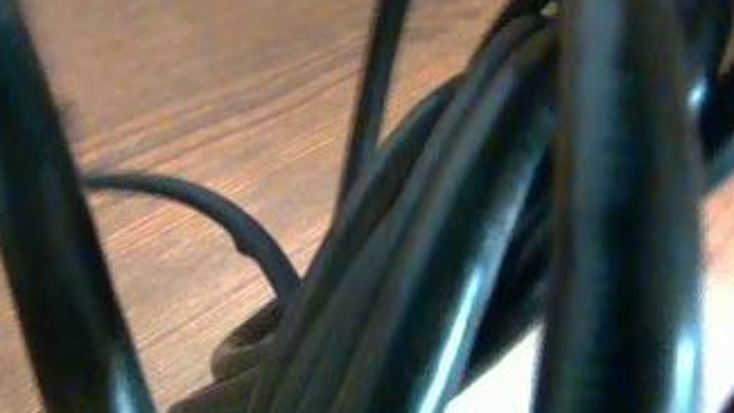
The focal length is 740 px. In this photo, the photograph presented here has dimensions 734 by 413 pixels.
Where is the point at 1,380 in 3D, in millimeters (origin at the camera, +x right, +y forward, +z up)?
(-155, 292, -74)

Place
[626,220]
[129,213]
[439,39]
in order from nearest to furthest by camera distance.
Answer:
[626,220] < [129,213] < [439,39]

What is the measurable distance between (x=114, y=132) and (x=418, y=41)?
22.8 cm

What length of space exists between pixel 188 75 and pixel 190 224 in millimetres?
88

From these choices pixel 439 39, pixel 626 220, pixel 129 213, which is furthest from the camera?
pixel 439 39

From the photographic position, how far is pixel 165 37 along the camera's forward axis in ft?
1.31

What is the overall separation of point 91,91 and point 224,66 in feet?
0.27

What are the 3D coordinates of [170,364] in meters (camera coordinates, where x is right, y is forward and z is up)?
(-0.092, 0.333, -0.074)

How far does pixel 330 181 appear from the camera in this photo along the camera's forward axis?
42.1 centimetres

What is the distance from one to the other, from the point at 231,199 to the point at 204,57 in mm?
87

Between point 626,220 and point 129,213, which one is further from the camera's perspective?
point 129,213

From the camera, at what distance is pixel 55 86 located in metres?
0.35

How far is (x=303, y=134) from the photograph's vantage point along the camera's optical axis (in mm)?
425

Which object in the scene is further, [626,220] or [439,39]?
[439,39]

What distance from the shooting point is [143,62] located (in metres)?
0.39

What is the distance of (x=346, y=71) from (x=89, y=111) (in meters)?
0.17

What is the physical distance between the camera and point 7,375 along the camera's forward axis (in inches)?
11.58

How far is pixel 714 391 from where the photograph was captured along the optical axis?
1.719 ft

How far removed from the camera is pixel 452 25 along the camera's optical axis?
0.53 meters

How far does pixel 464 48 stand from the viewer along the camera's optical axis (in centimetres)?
52.4

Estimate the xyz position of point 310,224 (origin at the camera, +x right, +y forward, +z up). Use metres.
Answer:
(-0.032, 0.403, -0.010)

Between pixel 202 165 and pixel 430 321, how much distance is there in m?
0.33
